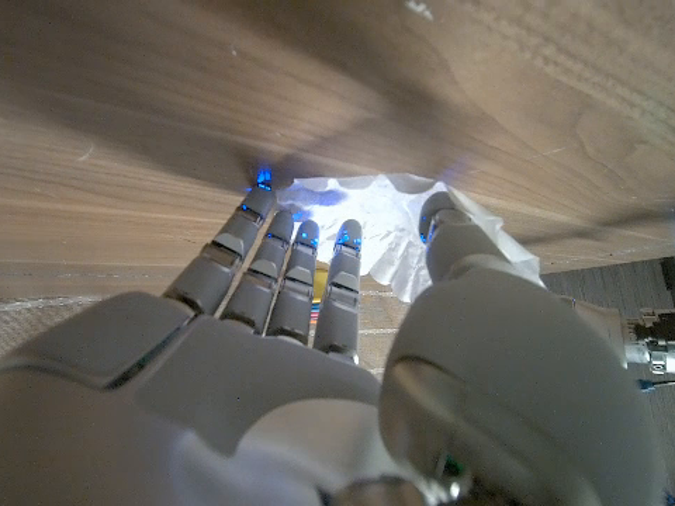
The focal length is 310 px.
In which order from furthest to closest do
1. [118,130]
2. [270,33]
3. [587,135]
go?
[587,135] > [118,130] > [270,33]

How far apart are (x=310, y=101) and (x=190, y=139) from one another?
0.177 feet

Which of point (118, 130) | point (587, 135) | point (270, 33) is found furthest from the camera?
point (587, 135)

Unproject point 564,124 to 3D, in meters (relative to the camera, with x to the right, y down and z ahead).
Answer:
(0.098, -0.052, 0.148)

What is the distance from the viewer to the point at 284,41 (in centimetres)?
8.9

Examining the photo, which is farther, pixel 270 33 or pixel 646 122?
pixel 646 122

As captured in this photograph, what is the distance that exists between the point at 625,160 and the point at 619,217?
0.17 m

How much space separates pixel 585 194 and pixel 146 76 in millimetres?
280

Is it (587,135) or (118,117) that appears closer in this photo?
(118,117)

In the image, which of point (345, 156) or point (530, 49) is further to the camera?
point (345, 156)

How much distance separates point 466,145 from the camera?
15.5 cm

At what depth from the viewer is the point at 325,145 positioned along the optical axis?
141 mm

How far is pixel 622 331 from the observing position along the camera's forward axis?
1.178 feet

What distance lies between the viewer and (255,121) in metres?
0.12

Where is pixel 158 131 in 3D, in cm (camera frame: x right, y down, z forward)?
(-7.1, -4.4, 12.1)

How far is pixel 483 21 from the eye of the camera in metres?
0.09

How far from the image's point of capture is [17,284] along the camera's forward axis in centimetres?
40.2

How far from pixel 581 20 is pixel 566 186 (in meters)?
0.15

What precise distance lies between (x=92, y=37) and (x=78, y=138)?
5.6cm

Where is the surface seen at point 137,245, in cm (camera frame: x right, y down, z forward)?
(-17.9, -0.6, 26.7)

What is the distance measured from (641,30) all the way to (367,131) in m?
0.08

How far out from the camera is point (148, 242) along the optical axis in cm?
26.1

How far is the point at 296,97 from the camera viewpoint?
111mm
